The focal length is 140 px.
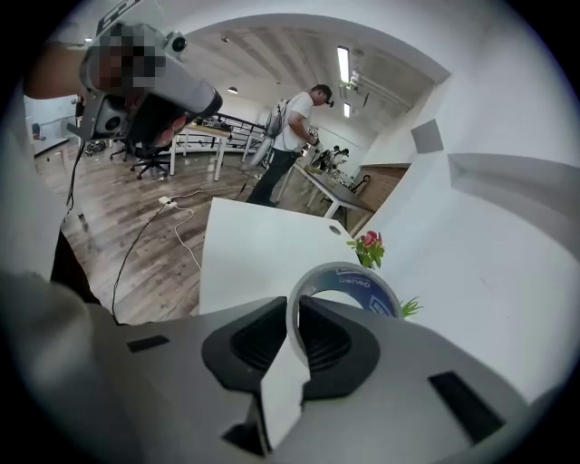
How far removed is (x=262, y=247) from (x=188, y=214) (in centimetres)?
136.2

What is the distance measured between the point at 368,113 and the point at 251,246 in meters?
5.368

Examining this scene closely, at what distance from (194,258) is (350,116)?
5.546 metres

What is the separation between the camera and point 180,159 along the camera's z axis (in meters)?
2.018

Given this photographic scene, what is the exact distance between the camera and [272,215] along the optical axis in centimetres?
48.9

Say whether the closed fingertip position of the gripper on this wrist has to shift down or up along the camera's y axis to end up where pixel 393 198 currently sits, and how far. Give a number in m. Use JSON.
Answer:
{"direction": "up", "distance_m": 0.312}

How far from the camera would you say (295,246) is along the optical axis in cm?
41.3

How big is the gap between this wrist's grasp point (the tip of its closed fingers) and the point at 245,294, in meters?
0.168

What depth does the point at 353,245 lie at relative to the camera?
41.5 centimetres

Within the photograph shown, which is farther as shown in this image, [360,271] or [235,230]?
[235,230]

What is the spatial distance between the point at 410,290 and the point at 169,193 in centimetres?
235.8

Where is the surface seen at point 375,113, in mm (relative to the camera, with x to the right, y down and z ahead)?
(2551, -3626, 3095)

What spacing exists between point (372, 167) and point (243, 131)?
149.77 inches

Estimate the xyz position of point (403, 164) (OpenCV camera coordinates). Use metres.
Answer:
(1.253, -0.755, 1.221)

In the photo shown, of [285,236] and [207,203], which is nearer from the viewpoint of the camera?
[285,236]

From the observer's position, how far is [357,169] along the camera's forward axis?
425.5 centimetres

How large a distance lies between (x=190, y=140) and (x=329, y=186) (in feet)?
10.143

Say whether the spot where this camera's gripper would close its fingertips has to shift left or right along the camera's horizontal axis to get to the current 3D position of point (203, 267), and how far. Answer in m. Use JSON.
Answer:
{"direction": "left", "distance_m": 0.167}

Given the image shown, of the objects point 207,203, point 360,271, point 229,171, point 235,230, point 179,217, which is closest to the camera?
point 360,271

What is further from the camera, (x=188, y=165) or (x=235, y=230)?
(x=188, y=165)

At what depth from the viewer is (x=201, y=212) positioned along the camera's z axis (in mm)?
1352

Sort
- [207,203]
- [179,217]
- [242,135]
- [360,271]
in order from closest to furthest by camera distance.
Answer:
1. [360,271]
2. [179,217]
3. [207,203]
4. [242,135]

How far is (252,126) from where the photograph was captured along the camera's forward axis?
3514mm

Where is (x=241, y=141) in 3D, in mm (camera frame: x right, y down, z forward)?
(-1588, -2761, 3680)

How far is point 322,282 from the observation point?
4.92 inches

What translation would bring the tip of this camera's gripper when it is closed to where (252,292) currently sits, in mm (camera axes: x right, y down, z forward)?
(-71, 64, 139)

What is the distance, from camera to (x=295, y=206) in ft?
8.750
